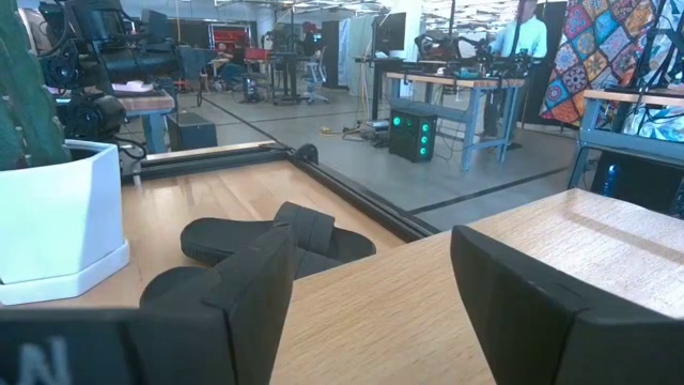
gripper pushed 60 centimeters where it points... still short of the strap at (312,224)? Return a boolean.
False
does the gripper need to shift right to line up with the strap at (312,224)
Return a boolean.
False
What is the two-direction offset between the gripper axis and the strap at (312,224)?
4.3 centimeters left, 12.4 centimeters down
